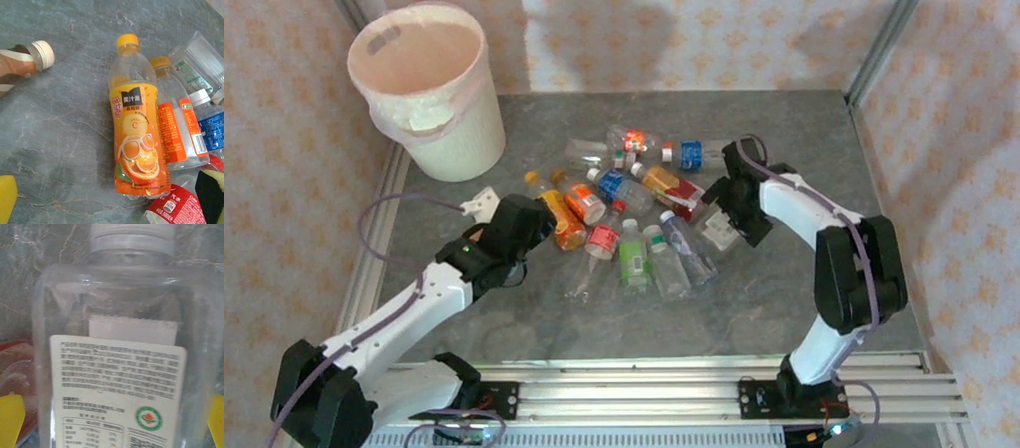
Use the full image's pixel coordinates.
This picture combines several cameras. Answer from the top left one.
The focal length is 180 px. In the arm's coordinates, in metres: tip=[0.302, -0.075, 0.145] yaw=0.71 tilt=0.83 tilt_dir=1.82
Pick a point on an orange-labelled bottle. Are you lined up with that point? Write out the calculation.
Orange-labelled bottle: at (138, 140)
Going straight down, the gripper lands at: (56, 170)
Offset right in the image: about 0.076 m
Offset up in the image: about 0.031 m
Image right, in the arm's axes = (cos(yaw), sin(yaw)) = (cos(0.71), sin(0.71)) = (0.758, 0.652)
Image up, in the arm's axes = (-sin(yaw), cos(yaw)) = (-0.652, 0.758)
Move = offset right * image right + offset up * image up = 0.076 * (0.758, 0.652) + 0.031 * (-0.652, 0.758) = (0.037, 0.073) m
Target = tip + move = (0.302, -0.075) + (0.037, 0.073) = (0.339, -0.002) m
Length of the move = sqrt(0.037^2 + 0.073^2) = 0.082 m
Lined up (within 0.02 m)? 0.082 >= 0.02, so no
